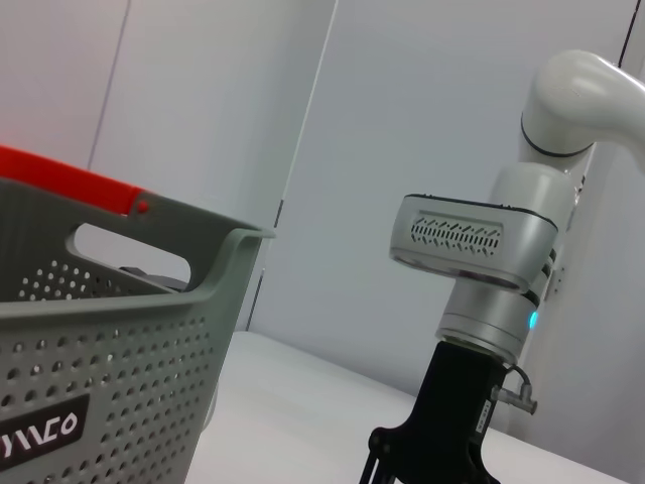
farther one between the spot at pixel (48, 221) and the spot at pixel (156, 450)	The spot at pixel (48, 221)
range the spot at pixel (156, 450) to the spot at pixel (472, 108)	0.672 m
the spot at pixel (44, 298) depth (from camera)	0.472 m
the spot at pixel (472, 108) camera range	0.854 m
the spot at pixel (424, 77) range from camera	0.875 m
